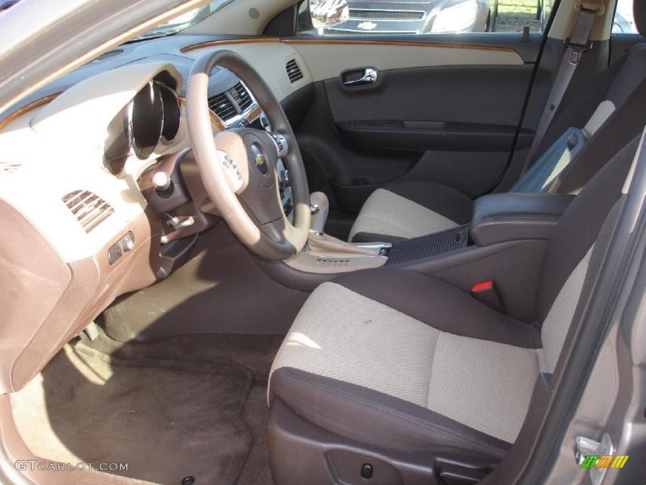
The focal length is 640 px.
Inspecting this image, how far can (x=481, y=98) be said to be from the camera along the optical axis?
8.64ft

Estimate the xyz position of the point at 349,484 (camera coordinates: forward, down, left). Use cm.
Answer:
(133, 50, -5)

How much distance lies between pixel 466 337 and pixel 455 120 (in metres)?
1.39

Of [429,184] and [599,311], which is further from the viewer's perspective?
[429,184]

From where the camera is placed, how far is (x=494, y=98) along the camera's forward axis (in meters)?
2.62

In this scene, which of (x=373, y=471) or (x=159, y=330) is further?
(x=159, y=330)

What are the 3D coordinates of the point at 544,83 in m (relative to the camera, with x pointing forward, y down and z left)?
(2.53, -0.63, -0.87)

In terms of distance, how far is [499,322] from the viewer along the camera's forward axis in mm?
1593

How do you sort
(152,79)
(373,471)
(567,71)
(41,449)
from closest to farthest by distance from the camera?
(373,471) < (152,79) < (41,449) < (567,71)

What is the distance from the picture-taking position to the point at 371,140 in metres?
2.78

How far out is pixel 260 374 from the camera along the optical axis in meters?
2.09

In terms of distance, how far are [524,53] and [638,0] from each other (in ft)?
2.40

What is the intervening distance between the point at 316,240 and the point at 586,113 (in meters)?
0.96

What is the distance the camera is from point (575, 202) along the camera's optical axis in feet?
4.80

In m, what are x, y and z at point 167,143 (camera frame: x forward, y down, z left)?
(1.68, -0.26, 0.41)

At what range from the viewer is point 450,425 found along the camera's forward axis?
1.25m

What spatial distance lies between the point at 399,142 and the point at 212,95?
3.08 feet

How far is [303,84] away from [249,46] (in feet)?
0.90

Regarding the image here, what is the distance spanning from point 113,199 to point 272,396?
560 millimetres

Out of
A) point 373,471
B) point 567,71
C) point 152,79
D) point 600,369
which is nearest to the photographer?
point 600,369

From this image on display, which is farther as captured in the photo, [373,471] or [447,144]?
[447,144]

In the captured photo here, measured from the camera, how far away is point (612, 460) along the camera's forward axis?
0.89 m

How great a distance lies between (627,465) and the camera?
0.89 metres
